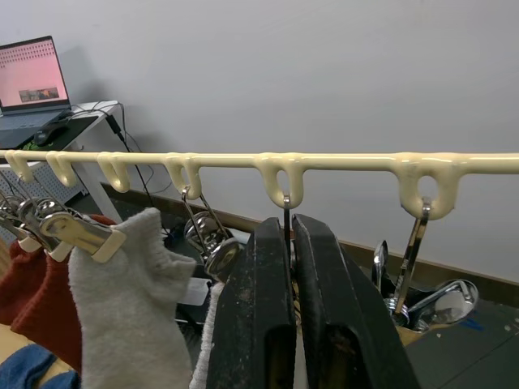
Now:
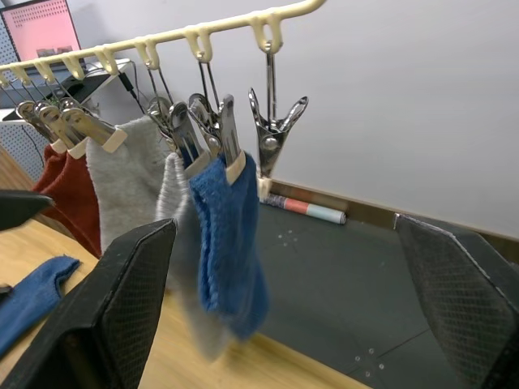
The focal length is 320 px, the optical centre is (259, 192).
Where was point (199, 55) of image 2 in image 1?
moved
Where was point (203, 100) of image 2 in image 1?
moved
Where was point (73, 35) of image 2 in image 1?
[59, 78]
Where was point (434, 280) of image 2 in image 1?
on the gripper
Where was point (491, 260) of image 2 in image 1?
on the gripper
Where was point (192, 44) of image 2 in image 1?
moved
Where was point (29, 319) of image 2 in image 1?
out of view
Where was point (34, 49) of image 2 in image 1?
[16, 90]
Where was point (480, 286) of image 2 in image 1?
on the gripper
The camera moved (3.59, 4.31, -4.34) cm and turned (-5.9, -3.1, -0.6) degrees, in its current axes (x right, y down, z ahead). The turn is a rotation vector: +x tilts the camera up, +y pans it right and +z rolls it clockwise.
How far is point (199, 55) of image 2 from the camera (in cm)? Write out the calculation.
In image 1: it moved, so can't triangulate
Depth ≈ 15.9 cm
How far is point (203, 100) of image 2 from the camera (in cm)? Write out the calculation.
In image 1: it moved, so can't triangulate
Depth ≈ 19.8 cm
